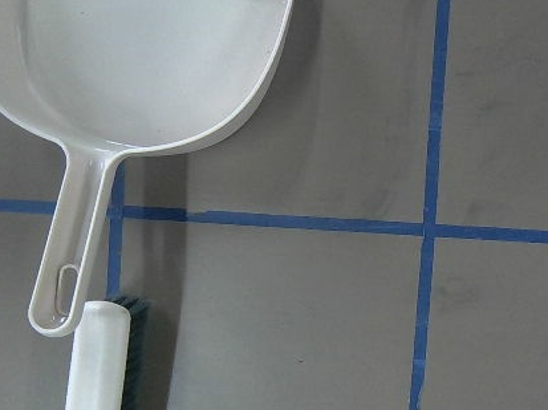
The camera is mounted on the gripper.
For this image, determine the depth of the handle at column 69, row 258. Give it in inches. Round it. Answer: 16 in
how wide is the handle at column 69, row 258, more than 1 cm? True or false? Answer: True
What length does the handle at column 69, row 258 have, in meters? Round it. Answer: 0.13 m
